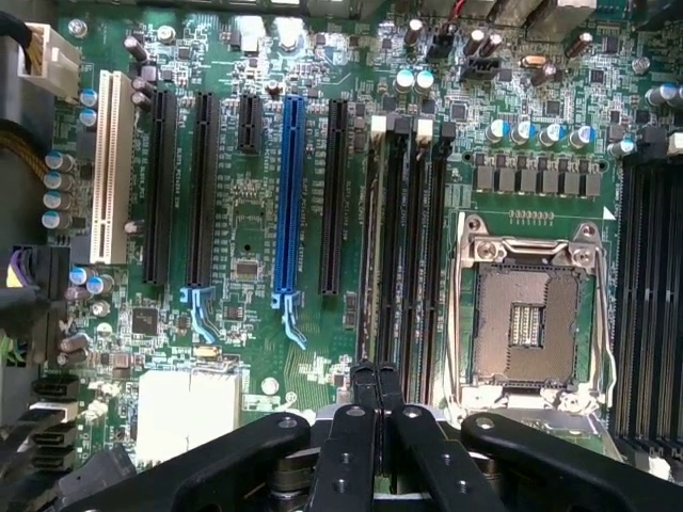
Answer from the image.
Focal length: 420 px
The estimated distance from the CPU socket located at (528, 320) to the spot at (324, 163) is 5 inches.
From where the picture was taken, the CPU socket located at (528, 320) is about 8 inches away.
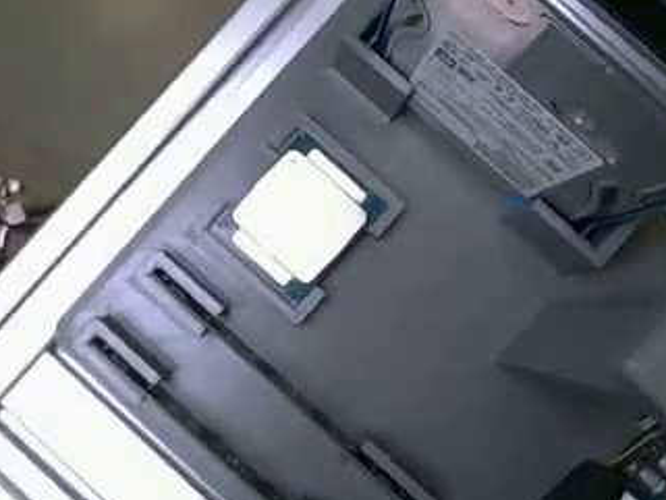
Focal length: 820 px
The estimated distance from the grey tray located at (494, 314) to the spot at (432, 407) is 2 inches.
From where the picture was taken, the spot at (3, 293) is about 13 inches away.
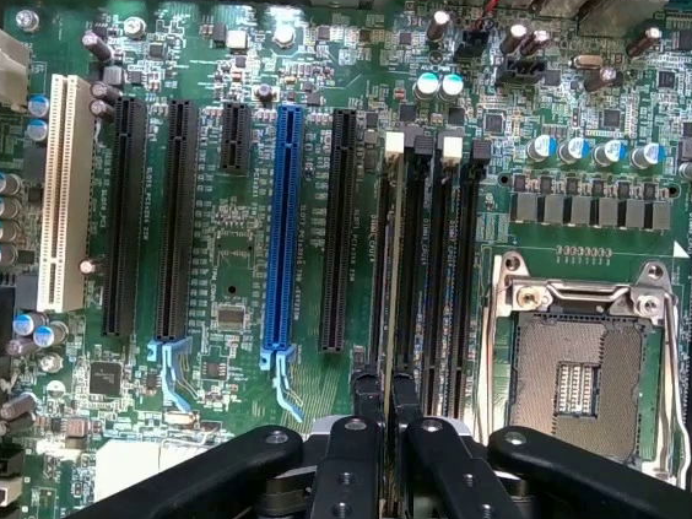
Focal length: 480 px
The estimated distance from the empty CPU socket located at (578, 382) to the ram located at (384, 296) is 3 inches.
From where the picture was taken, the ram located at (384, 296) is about 7 inches away.
